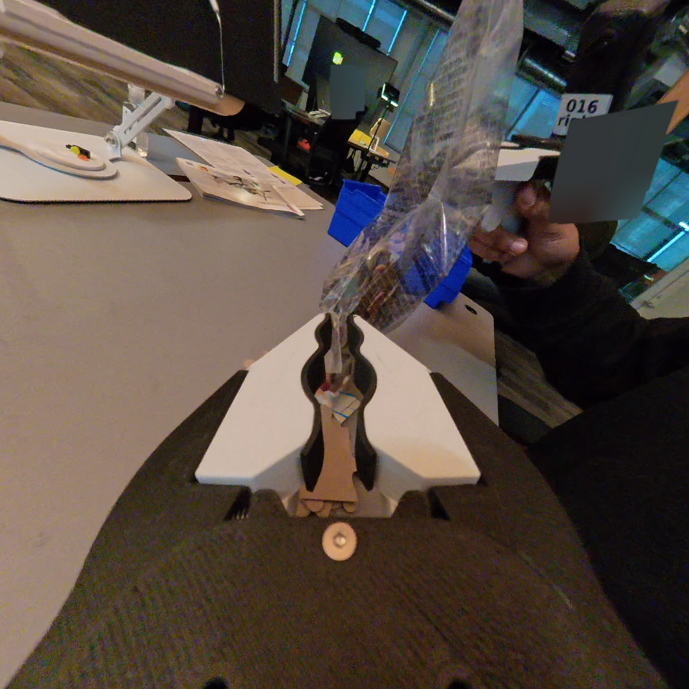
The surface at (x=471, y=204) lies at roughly 0.136m from the camera.
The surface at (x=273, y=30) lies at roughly 0.391m from the camera.
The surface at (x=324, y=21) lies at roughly 4.878m from the camera.
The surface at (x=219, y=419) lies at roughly 0.078m from the camera.
